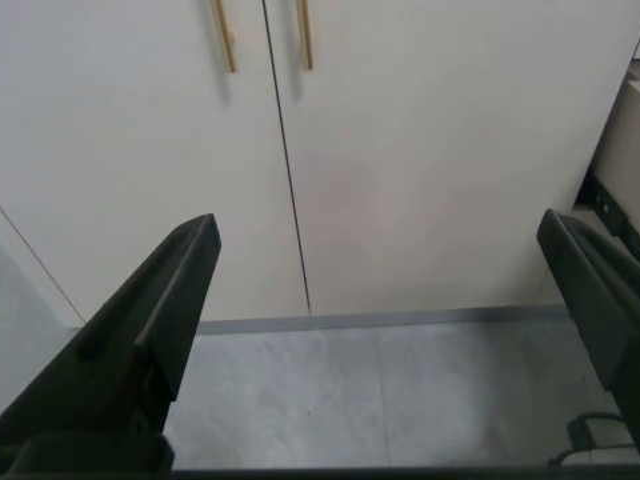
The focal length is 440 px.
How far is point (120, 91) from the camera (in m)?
0.477
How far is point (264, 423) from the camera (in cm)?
73.8
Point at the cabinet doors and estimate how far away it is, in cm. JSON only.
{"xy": [431, 147], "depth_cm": 56.0}
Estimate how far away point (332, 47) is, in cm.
46.4
